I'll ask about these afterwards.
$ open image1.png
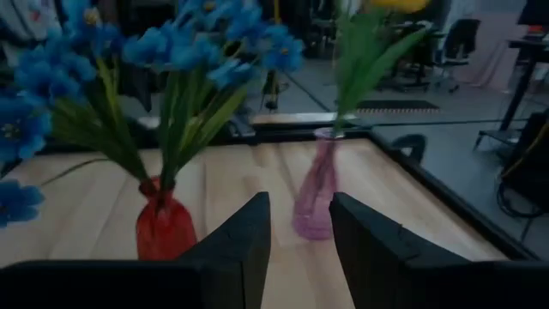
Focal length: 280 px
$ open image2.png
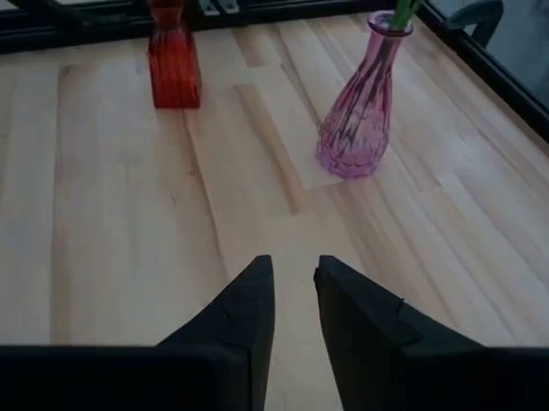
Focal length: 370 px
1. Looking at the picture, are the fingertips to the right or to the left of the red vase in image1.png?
right
